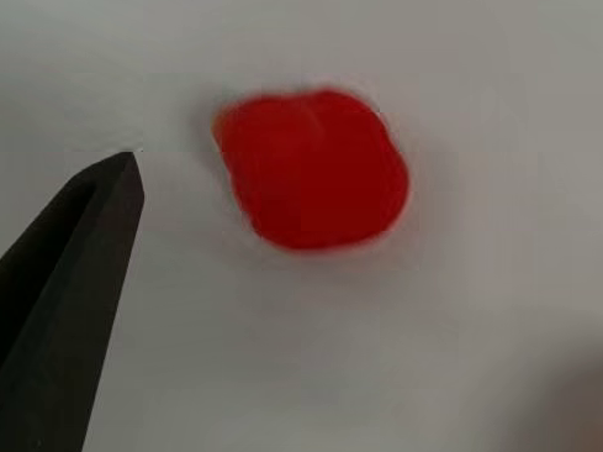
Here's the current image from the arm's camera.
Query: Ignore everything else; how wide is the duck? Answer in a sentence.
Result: The real width of the duck is roughly 47 millimeters.
